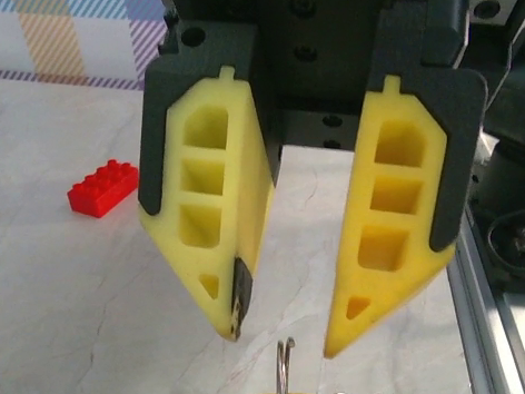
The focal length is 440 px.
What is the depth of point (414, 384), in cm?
26.6
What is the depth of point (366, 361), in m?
0.278
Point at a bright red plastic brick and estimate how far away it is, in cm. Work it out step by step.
Pixel: (102, 188)
Opposite edges: (94, 173), (115, 205)
Apparent size = sqrt((115 - 94)^2 + (205 - 173)^2) = 38 px
Real size ≈ 3.5 cm
Depth = focal length * real size / apparent size = 440 * 3.5 / 38 = 40.5 cm
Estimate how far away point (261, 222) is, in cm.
13.3
